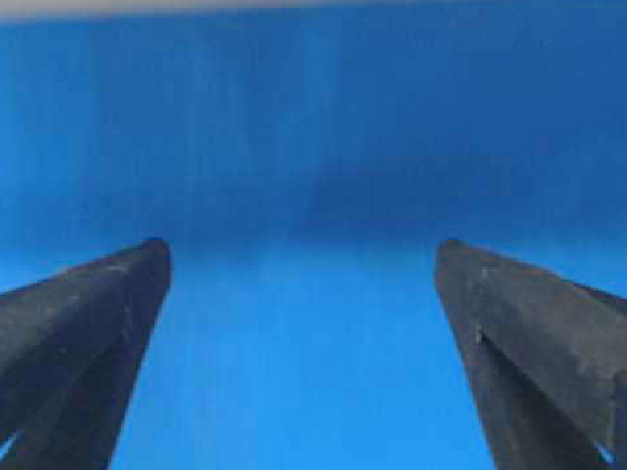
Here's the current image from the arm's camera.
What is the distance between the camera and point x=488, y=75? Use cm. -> Approximately 19.8 cm.
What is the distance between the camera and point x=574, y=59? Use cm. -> Approximately 19.9 cm.
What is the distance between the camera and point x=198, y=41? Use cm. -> Approximately 19.4 cm.
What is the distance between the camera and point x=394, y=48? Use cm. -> Approximately 19.6 cm.
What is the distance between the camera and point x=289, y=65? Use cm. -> Approximately 19.6 cm.
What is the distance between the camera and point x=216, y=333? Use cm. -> Approximately 20.6 cm.
